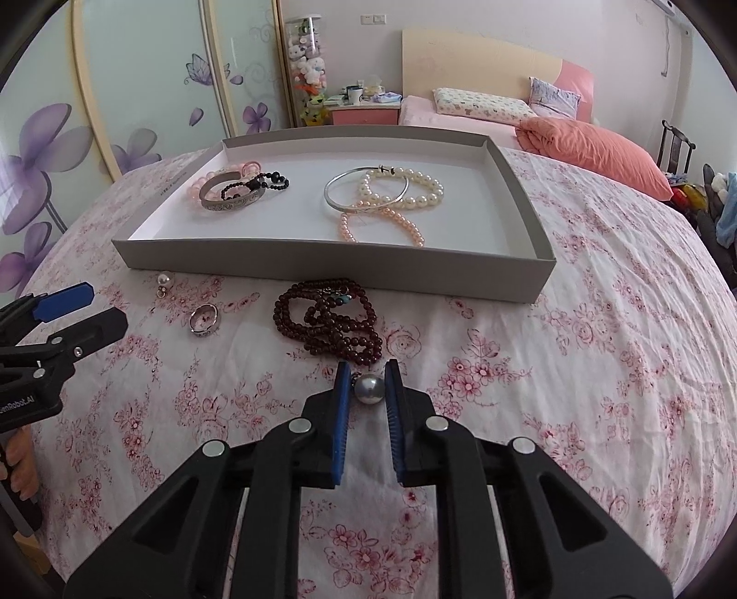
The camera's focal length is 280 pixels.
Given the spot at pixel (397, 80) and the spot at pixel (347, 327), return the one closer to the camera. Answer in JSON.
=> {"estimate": "spot at pixel (347, 327)"}
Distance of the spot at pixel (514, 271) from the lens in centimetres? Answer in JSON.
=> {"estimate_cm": 13.0}
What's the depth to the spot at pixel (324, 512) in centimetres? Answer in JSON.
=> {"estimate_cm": 8.9}
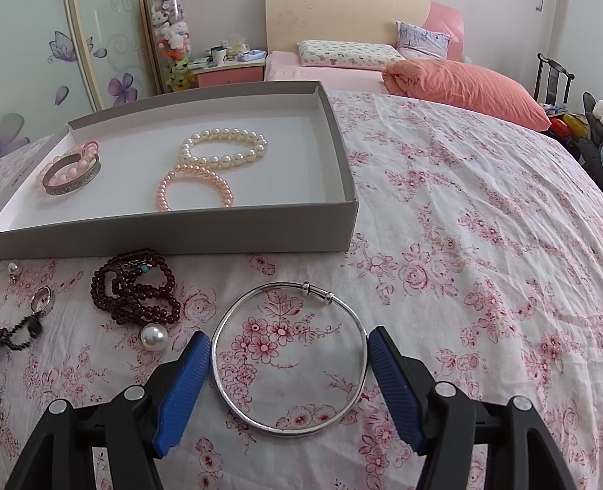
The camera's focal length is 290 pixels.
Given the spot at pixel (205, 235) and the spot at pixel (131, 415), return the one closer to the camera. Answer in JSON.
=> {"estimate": "spot at pixel (131, 415)"}
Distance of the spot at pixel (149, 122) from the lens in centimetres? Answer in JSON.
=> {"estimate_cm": 27.3}
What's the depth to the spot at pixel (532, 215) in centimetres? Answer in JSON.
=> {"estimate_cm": 18.6}
